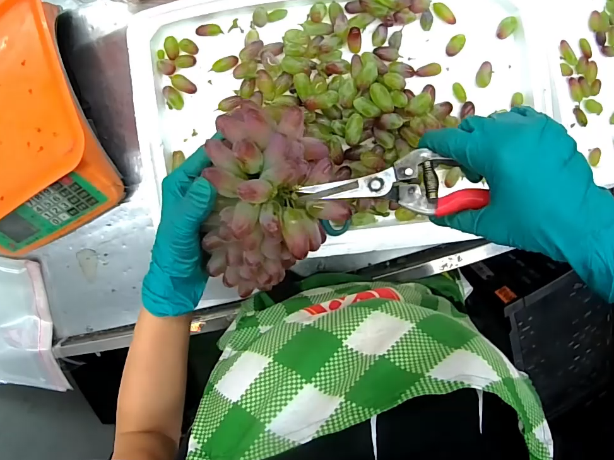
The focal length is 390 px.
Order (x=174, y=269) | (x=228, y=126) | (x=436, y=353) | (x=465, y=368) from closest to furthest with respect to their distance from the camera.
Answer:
(x=465, y=368) → (x=436, y=353) → (x=228, y=126) → (x=174, y=269)

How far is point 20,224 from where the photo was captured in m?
0.397

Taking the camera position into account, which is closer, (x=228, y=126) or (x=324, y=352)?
(x=324, y=352)

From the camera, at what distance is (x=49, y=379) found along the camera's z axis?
519mm

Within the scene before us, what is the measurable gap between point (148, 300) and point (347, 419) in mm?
207

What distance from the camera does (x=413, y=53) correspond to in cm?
39.1

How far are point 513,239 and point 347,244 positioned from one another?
22.4cm

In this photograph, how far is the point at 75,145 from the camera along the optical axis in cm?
31.6

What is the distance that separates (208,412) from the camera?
0.189m

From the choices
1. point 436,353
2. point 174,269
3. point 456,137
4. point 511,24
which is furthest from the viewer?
point 511,24

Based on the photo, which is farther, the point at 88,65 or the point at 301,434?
the point at 88,65

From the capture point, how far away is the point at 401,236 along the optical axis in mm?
407

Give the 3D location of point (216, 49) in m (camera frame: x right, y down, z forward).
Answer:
(-0.098, -0.201, 0.389)

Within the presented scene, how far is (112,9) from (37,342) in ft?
1.676

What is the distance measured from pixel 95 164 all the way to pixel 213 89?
0.155 meters

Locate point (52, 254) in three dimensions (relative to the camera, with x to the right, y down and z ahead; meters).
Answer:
(-0.366, 0.035, 0.472)

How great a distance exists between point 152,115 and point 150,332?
0.744ft

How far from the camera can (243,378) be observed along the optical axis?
20.0 centimetres

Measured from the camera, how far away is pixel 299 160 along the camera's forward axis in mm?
248

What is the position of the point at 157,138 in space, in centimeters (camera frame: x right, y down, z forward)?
(-16.0, -10.0, 38.9)

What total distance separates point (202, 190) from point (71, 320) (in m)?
0.425

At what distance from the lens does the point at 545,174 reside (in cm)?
17.4

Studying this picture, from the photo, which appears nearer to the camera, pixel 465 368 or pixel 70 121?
pixel 465 368
